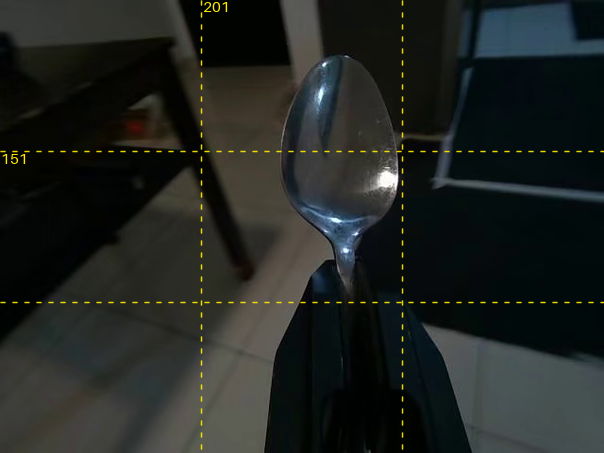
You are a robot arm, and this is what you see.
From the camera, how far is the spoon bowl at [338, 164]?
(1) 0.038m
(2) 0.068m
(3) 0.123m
(3) 0.123m
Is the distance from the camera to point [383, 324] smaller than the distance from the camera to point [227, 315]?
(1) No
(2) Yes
(2) Yes
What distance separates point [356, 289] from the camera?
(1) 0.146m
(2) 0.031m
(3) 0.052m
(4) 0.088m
(4) 0.088m
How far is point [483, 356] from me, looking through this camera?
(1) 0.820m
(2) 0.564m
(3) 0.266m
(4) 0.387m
(1) 0.820m
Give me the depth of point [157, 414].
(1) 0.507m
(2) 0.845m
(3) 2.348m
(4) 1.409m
(2) 0.845m
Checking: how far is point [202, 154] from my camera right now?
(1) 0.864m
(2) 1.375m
(1) 0.864m
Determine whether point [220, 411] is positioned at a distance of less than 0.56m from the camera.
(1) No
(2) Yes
(1) No
